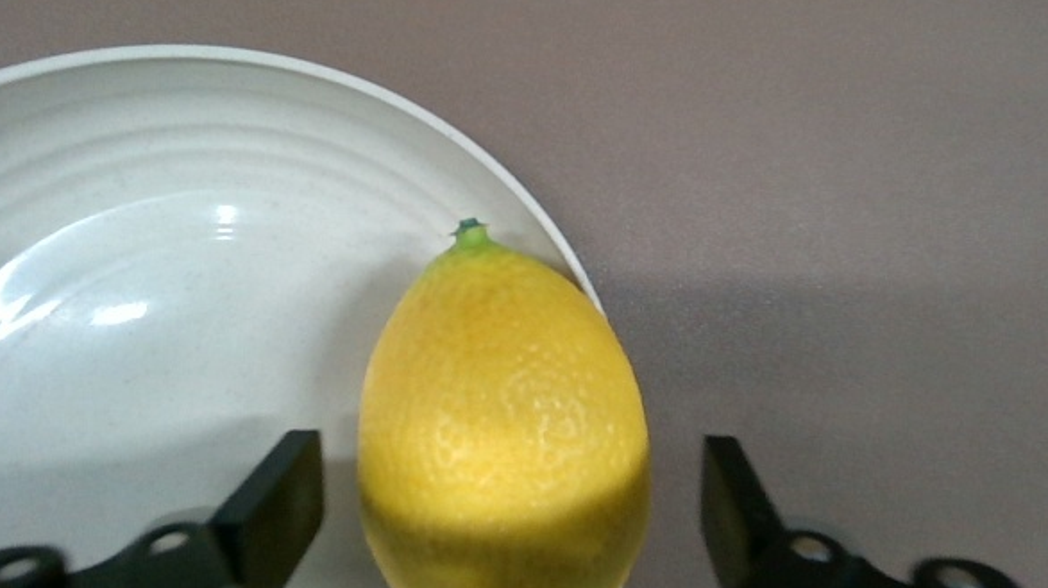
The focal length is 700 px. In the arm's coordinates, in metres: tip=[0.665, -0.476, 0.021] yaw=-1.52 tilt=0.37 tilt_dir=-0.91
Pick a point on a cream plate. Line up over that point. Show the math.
Cream plate: pixel (211, 220)
Spot straight below the gripper: (512, 473)
Offset right in the picture ≈ -0.070 m
Offset up in the picture ≈ 0.061 m
Picture right, in the arm's axes = (cos(yaw), sin(yaw)) = (cos(-1.52), sin(-1.52)) = (0.051, -0.999)
Picture up, in the arm's axes = (-sin(yaw), cos(yaw)) = (0.999, 0.051)
Move = offset right × picture right + offset up × picture up = -0.070 × (0.051, -0.999) + 0.061 × (0.999, 0.051) = (0.057, 0.073) m
Goal = tip + move = (0.665, -0.476) + (0.057, 0.073) = (0.722, -0.403) m
Length of the move = √(0.057² + 0.073²) = 0.093 m
Already lined up (within 0.02 m)? 0.093 ≥ 0.02, so no
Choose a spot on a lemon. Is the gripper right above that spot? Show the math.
Lemon: pixel (505, 458)
Spot straight below the gripper: (512, 473)
Offset right in the picture ≈ -0.011 m
Offset up in the picture ≈ 0.014 m
Picture right, in the arm's axes = (cos(yaw), sin(yaw)) = (cos(-1.52), sin(-1.52)) = (0.051, -0.999)
Picture up, in the arm's axes = (-sin(yaw), cos(yaw)) = (0.999, 0.051)
Move = offset right × picture right + offset up × picture up = -0.011 × (0.051, -0.999) + 0.014 × (0.999, 0.051) = (0.013, 0.012) m
Goal = tip + move = (0.665, -0.476) + (0.013, 0.012) = (0.678, -0.464) m
Length of the move = √(0.013² + 0.012²) = 0.018 m
Lined up (within 0.02 m)? 0.018 < 0.02, so yes
